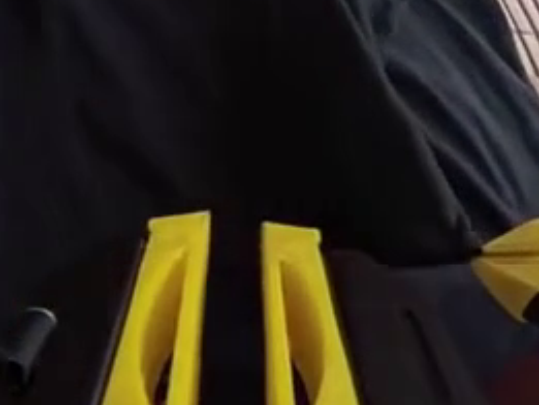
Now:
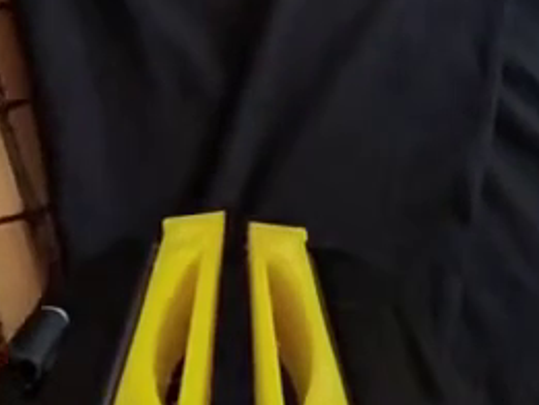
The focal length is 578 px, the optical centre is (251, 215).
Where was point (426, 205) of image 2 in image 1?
[288, 181]
